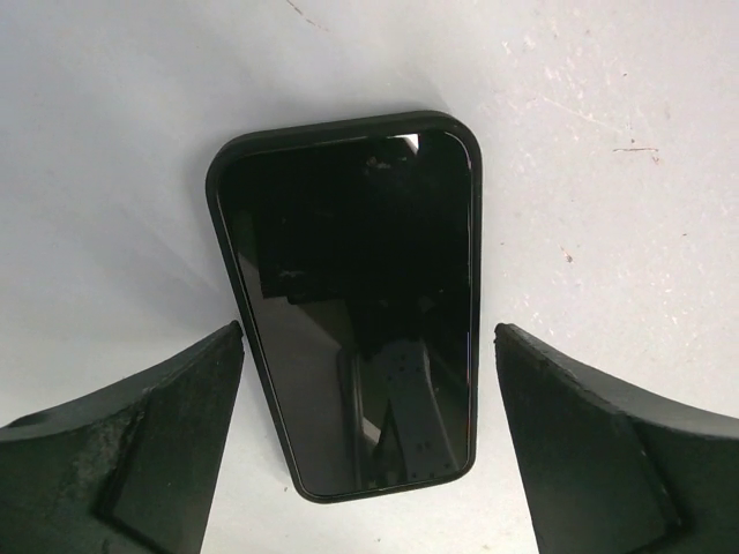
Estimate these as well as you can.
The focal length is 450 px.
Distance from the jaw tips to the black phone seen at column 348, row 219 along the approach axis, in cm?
1.6
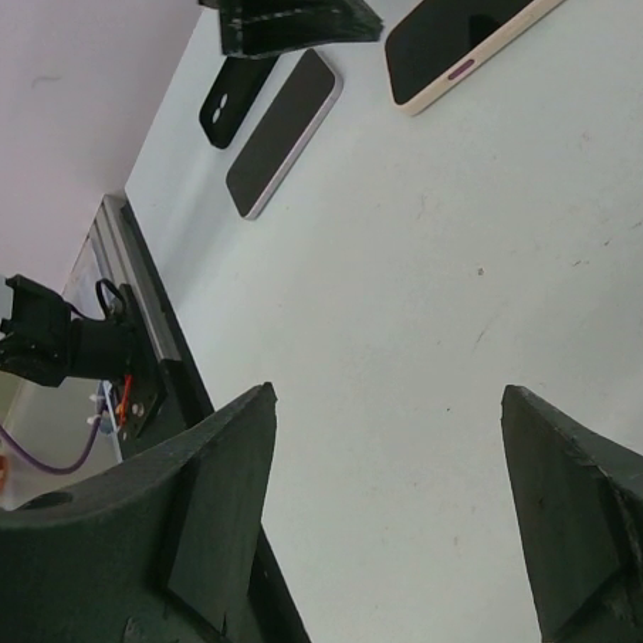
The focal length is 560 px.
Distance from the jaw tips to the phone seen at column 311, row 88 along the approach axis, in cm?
35.7
